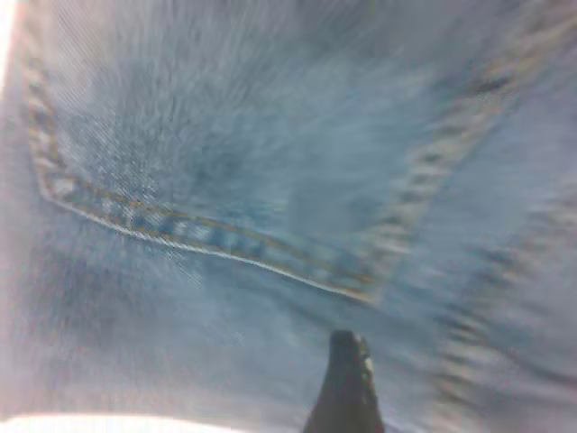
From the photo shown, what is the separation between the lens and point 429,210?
0.644ft

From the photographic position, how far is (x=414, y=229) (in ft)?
0.651

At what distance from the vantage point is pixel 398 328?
0.208 m
